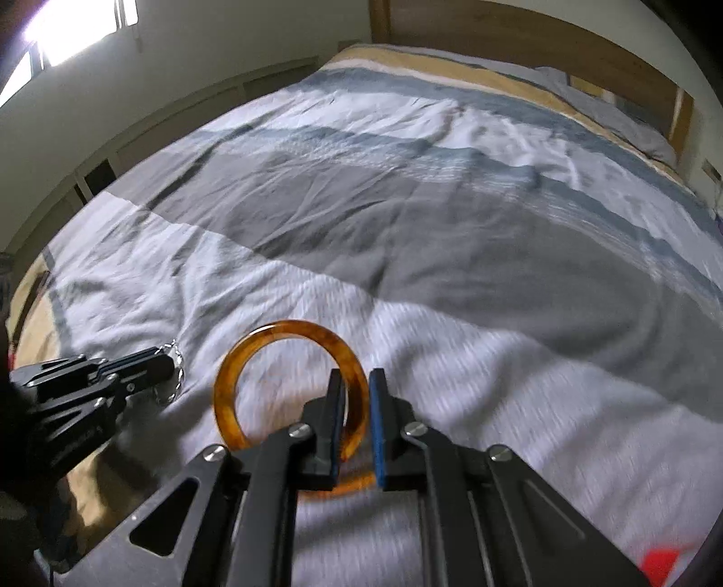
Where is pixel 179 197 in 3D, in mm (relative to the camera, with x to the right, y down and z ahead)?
(-233, -139, 290)

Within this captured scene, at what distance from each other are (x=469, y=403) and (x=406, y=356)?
0.140 ft

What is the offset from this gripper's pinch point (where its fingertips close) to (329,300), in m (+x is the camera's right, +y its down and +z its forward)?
(-0.019, -0.039, 0.045)

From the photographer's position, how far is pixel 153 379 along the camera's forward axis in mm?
133

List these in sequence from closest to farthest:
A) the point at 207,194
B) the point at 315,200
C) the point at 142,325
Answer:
the point at 142,325
the point at 315,200
the point at 207,194

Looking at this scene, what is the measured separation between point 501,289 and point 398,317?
0.074m

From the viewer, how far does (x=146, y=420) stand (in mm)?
126

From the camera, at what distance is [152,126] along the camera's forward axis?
0.758 meters

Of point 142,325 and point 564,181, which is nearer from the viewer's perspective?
point 142,325

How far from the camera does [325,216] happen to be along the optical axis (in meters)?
0.228

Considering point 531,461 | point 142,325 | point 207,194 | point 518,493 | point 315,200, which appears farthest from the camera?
point 207,194

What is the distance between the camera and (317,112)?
0.450 metres

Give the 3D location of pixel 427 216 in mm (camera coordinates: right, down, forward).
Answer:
(58, -73, 217)

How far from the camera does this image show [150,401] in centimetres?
13.3

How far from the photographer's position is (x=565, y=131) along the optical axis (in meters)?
0.437

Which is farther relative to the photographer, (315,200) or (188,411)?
(315,200)

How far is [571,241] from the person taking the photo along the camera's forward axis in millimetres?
194

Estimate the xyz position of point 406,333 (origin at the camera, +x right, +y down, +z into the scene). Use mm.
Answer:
(28, 16, 156)

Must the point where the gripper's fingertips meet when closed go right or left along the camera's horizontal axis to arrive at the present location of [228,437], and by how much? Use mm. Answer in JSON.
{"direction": "left", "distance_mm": 61}

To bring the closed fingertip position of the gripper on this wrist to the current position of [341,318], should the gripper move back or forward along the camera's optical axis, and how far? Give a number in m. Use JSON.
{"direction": "forward", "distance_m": 0.037}

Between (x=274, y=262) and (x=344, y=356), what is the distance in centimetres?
11.5

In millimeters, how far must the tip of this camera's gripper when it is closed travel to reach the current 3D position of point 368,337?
33

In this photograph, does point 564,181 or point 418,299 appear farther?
point 564,181

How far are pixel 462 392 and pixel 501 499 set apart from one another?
0.084 meters

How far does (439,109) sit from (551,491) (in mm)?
578

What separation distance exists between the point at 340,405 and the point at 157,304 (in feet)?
0.598

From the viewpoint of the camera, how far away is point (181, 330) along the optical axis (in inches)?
6.62
